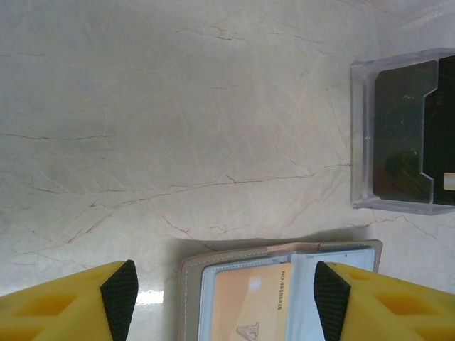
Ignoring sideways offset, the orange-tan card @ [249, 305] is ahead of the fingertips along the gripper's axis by 44 millimeters.
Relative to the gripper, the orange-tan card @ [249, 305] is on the right.
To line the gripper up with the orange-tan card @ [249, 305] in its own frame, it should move 14 millimeters right and 70 millimeters down.
